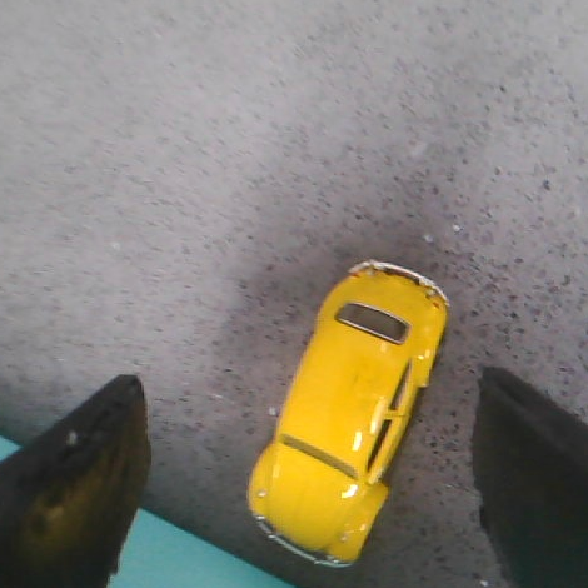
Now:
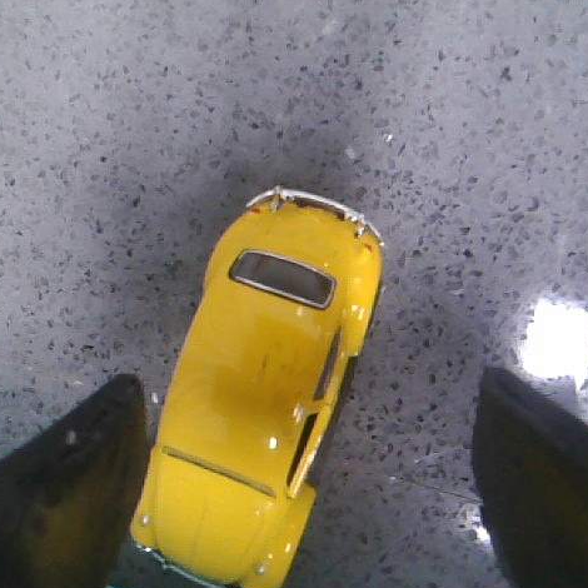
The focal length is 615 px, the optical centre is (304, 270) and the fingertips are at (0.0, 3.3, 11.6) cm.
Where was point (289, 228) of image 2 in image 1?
[379, 288]
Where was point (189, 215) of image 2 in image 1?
[308, 279]
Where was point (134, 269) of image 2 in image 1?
[265, 315]
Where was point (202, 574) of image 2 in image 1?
[298, 542]
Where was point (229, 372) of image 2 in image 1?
[329, 385]
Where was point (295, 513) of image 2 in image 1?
[371, 502]
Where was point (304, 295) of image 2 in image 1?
[386, 334]
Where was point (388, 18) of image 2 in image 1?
[459, 145]
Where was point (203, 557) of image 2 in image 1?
[301, 525]
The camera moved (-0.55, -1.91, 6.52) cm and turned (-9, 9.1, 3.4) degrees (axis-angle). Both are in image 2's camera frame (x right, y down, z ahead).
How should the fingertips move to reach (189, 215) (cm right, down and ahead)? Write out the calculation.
In image 1: (308, 279)
Lens distortion: small
Without the rotation = (308, 279) rotated by (9, -9.1, -3.4) degrees = (207, 184)
Parallax in y = 184 − 215 = -31 px
Pixels from centre = 184 − 270 = -86 px
Depth = (focal length × move down − pixels from centre × move ahead) / parallax = (615 × (-1.91) − (-86) × 6.52) / (-31) = (-1174.65 − (-560.72)) / (-31) = -613.93 / (-31) = 19.8 cm
Right of the camera = (x − centre x) × depth / focal length = (189 − 304) × 19.8 / 615 = -3.7 cm
Down from the camera = (y − centre y) × depth / focal length = (215 − 270) × 19.8 / 615 = -1.8 cm
Offset = (right, down, depth) − fingertips = (-3.7, -1.8, 19.8) − (0.0, 3.3, 11.6) = (-3.7, -5.1, 8.2) cm
Would the fingertips close on that exact spot? no
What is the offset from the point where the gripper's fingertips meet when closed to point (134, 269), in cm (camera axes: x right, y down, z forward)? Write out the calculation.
In image 1: (265, 315)
Lens distortion: small
Without the rotation = (265, 315) rotated by (9, -9.1, -3.4) degrees = (165, 223)
Parallax in y = 223 − 269 = -46 px
Pixels from centre = 223 − 270 = -47 px
Depth = (focal length × move down − pixels from centre × move ahead) / parallax = (615 × (-1.91) − (-47) × 6.52) / (-46) = (-1174.65 − (-306.44)) / (-46) = -868.21 / (-46) = 18.9 cm
Right of the camera = (x − centre x) × depth / focal length = (134 − 304) × 18.9 / 615 = -5.2 cm
Down from the camera = (y − centre y) × depth / focal length = (269 − 270) × 18.9 / 615 = 0.0 cm
Offset = (right, down, depth) − fingertips = (-5.2, 0.0, 18.9) − (0.0, 3.3, 11.6) = (-5.2, -3.3, 7.3) cm
Would the fingertips close on that exact spot? no
